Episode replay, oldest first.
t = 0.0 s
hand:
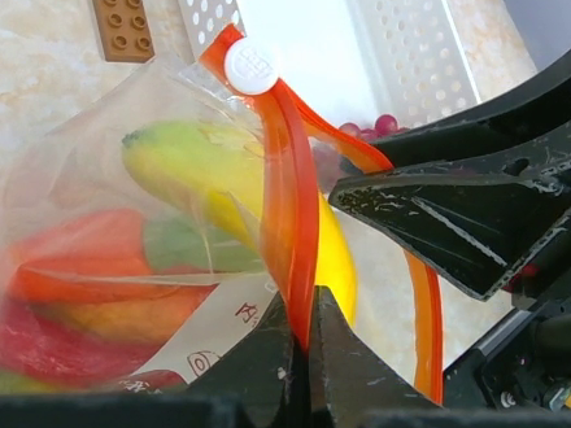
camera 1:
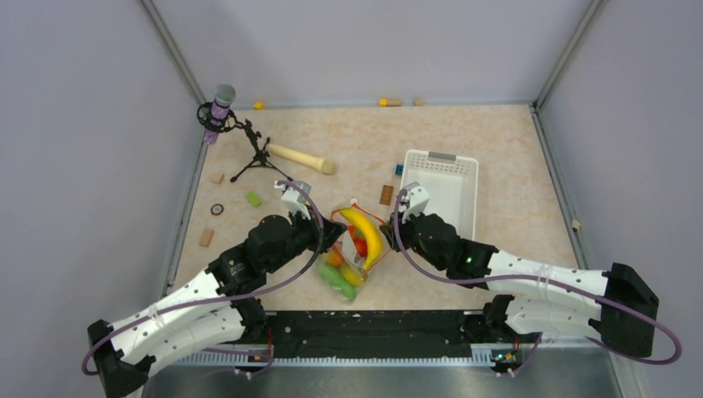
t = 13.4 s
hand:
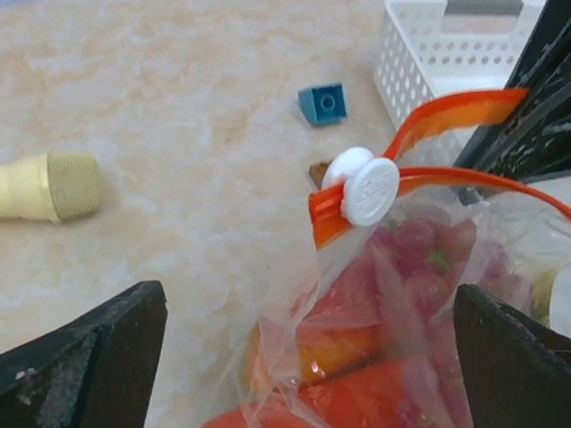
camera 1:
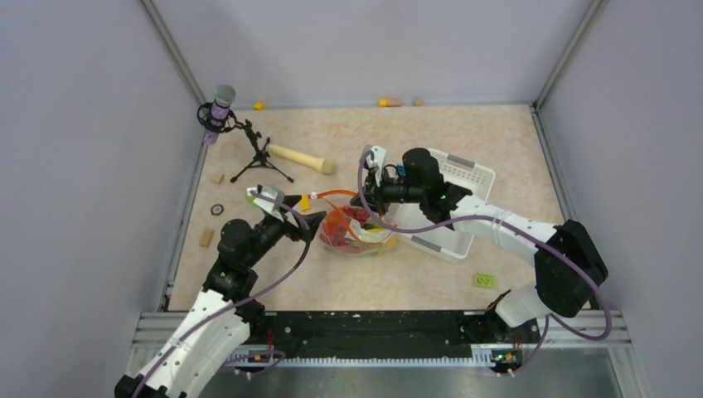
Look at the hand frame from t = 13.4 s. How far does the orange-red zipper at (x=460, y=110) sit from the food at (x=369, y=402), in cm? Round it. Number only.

12

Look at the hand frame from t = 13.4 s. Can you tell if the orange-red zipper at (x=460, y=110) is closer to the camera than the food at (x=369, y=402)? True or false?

True

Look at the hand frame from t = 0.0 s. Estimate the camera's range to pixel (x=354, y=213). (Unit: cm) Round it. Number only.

24

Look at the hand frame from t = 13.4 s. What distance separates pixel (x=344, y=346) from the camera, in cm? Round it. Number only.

23

